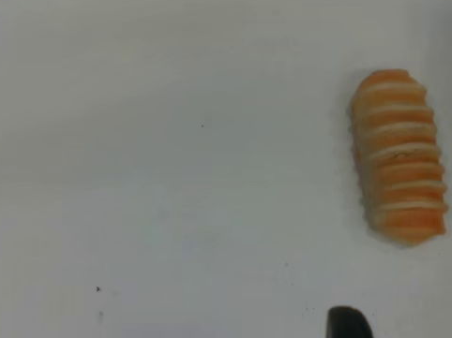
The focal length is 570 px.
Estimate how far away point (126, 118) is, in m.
0.473
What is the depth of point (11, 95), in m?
0.474
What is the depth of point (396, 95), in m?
0.439
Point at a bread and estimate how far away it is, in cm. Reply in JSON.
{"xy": [397, 152], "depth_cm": 42.8}
